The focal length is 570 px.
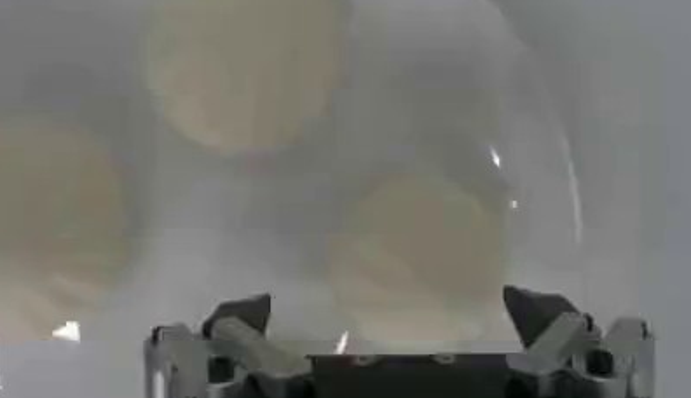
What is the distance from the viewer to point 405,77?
0.255 metres

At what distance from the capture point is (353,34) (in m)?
0.247

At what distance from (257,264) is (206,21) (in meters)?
0.104

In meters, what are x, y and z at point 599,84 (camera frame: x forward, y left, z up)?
(0.280, -0.128, 0.058)

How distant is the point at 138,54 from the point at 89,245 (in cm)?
7.9

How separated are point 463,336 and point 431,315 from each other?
0.063ft

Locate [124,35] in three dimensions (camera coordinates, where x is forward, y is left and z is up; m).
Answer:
(0.228, 0.089, 0.066)

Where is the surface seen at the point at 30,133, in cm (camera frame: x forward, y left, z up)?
(22.4, 12.3, 2.6)

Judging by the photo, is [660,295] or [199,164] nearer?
[199,164]

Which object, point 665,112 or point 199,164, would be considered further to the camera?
point 665,112

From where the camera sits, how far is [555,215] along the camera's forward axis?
27.7cm

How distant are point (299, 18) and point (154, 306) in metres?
0.135

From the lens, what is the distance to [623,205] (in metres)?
0.287

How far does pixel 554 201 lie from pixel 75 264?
0.216 metres

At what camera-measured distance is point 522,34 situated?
10.55 inches

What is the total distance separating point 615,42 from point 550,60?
0.039 meters

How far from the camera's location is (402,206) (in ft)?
0.852

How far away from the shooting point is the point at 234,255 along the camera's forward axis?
0.803ft

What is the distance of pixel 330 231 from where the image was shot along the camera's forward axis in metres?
0.253

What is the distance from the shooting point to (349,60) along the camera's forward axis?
9.80 inches

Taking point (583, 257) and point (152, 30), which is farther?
point (583, 257)
